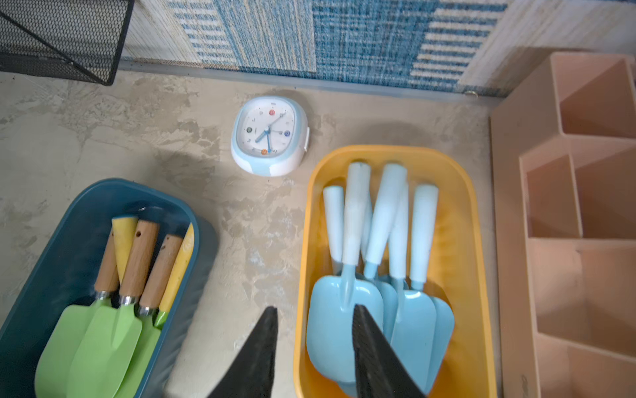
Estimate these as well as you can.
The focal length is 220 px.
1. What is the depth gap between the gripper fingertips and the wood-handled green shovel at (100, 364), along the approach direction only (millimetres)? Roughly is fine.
77
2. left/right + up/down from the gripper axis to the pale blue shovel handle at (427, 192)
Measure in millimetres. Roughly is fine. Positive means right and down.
+128, +23
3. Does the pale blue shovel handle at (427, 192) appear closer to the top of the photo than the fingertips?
yes
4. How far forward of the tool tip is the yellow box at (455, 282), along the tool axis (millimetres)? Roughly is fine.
110
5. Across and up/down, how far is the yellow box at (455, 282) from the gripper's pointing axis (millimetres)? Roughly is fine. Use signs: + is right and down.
+146, +90
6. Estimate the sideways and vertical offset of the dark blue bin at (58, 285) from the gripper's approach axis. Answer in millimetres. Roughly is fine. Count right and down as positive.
-297, +112
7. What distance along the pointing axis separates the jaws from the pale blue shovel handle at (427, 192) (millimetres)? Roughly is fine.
171
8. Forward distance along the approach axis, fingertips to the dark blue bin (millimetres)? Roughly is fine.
123
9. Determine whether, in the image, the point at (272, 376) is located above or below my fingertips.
below
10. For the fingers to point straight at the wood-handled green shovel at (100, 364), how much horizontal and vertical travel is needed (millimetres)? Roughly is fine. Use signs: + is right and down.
-233, +171
